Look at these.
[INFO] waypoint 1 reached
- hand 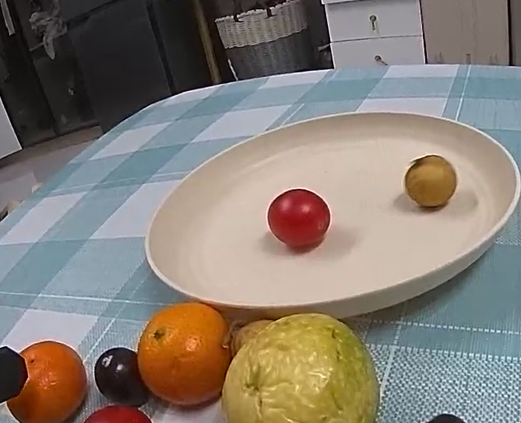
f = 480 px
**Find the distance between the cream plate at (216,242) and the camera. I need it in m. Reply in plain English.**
Judging by eye, the cream plate at (216,242) is 0.300 m from the camera.

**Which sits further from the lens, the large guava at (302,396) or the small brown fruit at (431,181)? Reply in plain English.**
Of the two, the small brown fruit at (431,181) and the large guava at (302,396), the farther is the small brown fruit.

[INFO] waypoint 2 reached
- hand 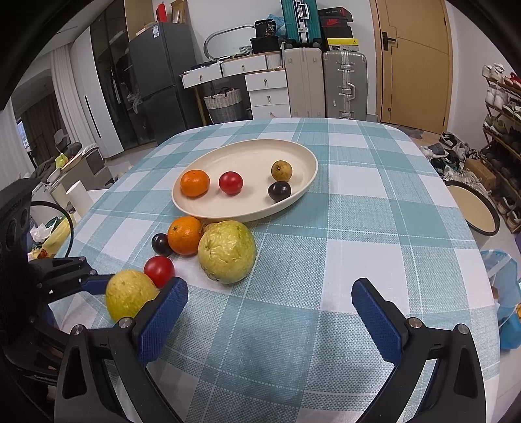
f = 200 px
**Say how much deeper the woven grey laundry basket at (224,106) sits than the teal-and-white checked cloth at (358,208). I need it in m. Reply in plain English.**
Relative to the teal-and-white checked cloth at (358,208), the woven grey laundry basket at (224,106) is further back by 1.652 m.

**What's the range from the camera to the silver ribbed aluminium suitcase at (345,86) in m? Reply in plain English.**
In camera coordinates, the silver ribbed aluminium suitcase at (345,86) has a depth of 1.588 m.

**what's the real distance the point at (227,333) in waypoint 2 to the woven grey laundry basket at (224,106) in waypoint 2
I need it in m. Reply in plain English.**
The straight-line distance between the point at (227,333) in waypoint 2 and the woven grey laundry basket at (224,106) in waypoint 2 is 2.269 m.

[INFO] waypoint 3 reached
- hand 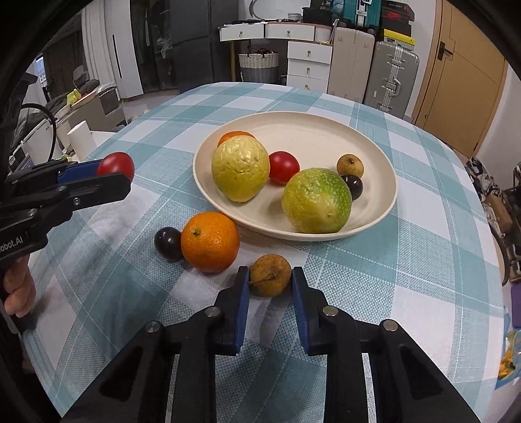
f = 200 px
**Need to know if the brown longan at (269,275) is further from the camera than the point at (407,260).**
No.

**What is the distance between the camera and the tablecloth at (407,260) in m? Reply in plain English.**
The depth of the tablecloth at (407,260) is 0.148 m.

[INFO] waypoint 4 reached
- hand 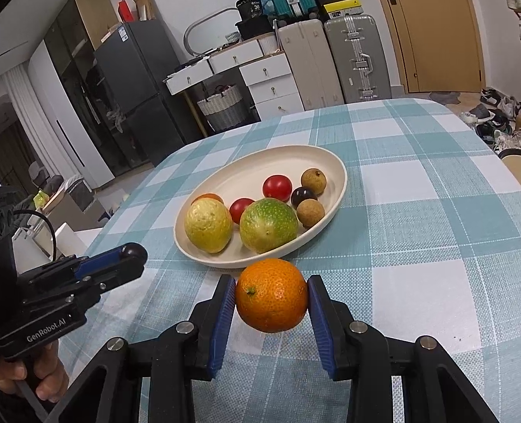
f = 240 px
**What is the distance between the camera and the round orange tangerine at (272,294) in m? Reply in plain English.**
The picture puts the round orange tangerine at (272,294) at a depth of 0.112 m.

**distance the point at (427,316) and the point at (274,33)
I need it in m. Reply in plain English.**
As the crow flies, the point at (427,316) to the point at (274,33) is 2.362 m.

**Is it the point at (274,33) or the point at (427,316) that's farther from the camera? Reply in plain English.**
Comparing how far the point at (274,33) and the point at (427,316) are from the camera, the farther is the point at (274,33).

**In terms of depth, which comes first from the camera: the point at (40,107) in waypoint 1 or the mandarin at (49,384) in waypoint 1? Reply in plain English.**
Of the mandarin at (49,384) in waypoint 1 and the point at (40,107) in waypoint 1, the one nearer the lens is the mandarin at (49,384) in waypoint 1.

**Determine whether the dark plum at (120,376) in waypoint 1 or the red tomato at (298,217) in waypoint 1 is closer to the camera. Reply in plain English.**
For the dark plum at (120,376) in waypoint 1 versus the red tomato at (298,217) in waypoint 1, closer to the camera is the dark plum.

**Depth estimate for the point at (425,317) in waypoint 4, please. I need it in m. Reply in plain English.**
Along the camera's viewing axis, the point at (425,317) in waypoint 4 is 0.122 m out.

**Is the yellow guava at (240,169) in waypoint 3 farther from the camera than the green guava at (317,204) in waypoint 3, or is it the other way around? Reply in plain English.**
Of the two, the yellow guava at (240,169) in waypoint 3 and the green guava at (317,204) in waypoint 3, the farther is the yellow guava.

